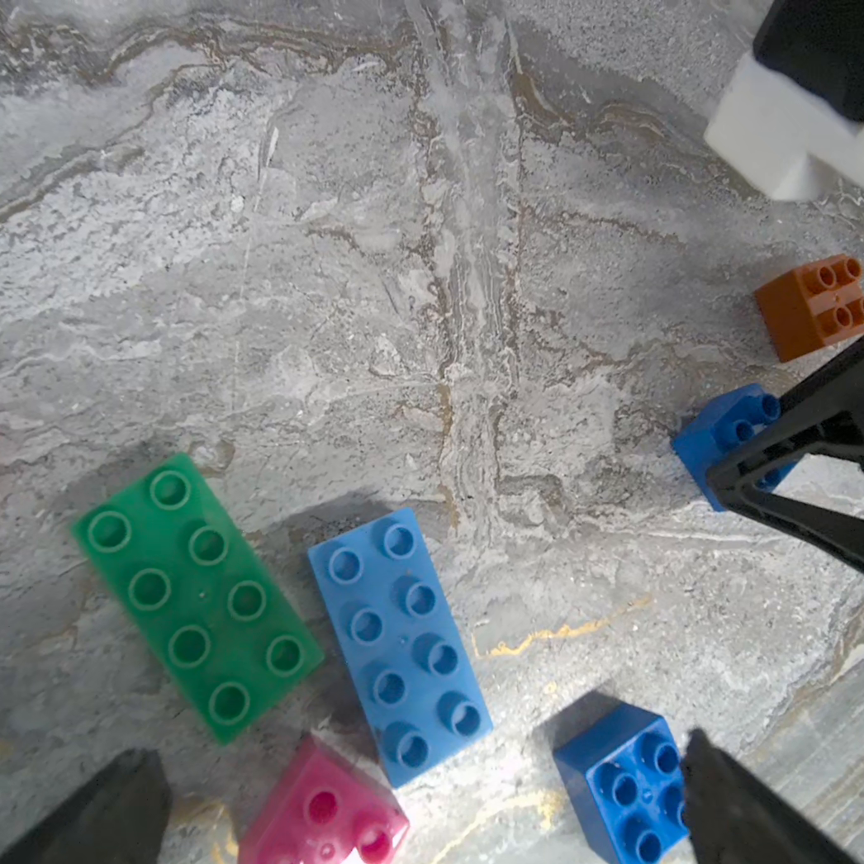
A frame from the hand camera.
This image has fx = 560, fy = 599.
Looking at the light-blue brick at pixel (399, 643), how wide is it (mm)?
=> A grasp on the light-blue brick at pixel (399, 643) requires a jaw opening of about 32mm.
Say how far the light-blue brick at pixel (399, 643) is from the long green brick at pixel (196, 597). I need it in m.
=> The actual distance between the light-blue brick at pixel (399, 643) and the long green brick at pixel (196, 597) is close to 0.054m.
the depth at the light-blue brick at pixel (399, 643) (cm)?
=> The light-blue brick at pixel (399, 643) sits 15.2cm from the camera.
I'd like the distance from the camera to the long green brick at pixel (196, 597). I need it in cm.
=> The distance from the camera to the long green brick at pixel (196, 597) is 13.9cm.
